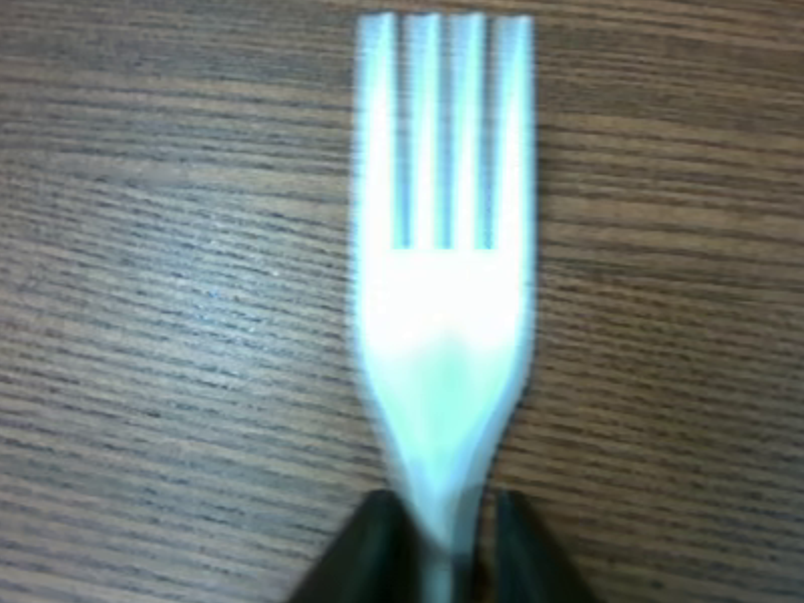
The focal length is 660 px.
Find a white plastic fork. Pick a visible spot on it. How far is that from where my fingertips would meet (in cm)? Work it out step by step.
Where the fingertips would meet: pixel (444, 522), depth ≈ 9.5 cm
White plastic fork: pixel (443, 202), depth ≈ 10.7 cm
Ahead = object depth − fingertip depth = 10.7 − 9.5 = 1.2 cm
Right of the fingertips ≈ 0.0 cm
Down from the fingertips ≈ -4.8 cm
Distance = √(ahead² + right² + down²) = √(1.2² + 0.0² + (-4.8)²) = 4.9 cm
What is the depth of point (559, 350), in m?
0.105
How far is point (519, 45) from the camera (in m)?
0.112
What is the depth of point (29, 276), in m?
0.109
